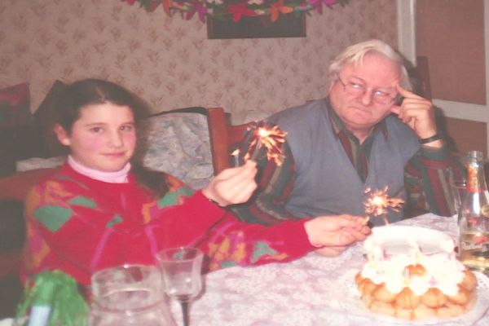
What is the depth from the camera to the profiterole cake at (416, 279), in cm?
97.4
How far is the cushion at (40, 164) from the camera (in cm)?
220.7
